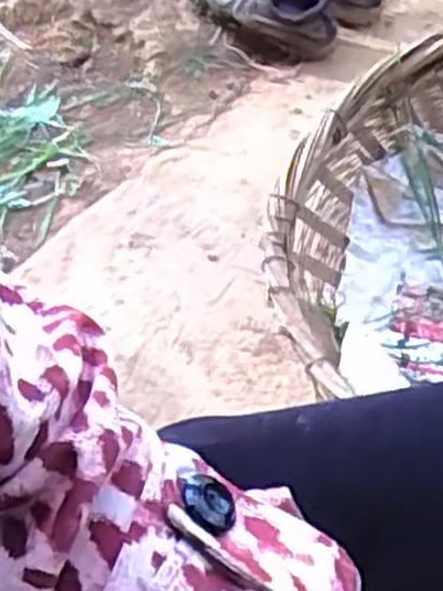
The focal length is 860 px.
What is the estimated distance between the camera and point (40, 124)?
1.215 m

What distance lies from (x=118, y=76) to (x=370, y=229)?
0.522 m

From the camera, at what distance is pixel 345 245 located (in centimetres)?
89.6

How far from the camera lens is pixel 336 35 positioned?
1263 mm

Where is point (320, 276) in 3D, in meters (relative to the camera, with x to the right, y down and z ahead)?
(0.101, -0.020, 0.866)

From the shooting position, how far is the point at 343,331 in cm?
82.6

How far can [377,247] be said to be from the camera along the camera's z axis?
906 mm

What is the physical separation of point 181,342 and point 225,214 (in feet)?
0.681

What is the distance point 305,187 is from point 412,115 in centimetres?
15.5

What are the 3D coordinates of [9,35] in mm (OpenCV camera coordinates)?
(-326, -402, 1343)

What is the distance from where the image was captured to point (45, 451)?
340 millimetres

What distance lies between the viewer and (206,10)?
48.93 inches

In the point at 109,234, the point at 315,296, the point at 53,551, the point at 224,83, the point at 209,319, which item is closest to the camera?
the point at 53,551

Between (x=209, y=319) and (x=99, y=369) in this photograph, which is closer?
(x=99, y=369)

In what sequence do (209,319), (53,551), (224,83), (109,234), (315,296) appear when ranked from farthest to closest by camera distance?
1. (224,83)
2. (109,234)
3. (209,319)
4. (315,296)
5. (53,551)

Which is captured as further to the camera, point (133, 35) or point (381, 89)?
point (133, 35)

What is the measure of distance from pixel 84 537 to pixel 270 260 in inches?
18.52

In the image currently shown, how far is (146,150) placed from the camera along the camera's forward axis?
1.184m

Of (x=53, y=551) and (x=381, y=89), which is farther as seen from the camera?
(x=381, y=89)

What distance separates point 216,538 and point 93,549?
0.049 metres

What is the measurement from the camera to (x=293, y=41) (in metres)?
1.191

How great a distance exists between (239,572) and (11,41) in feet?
3.793

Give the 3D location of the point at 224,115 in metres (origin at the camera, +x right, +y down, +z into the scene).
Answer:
(0.004, -0.253, 1.197)
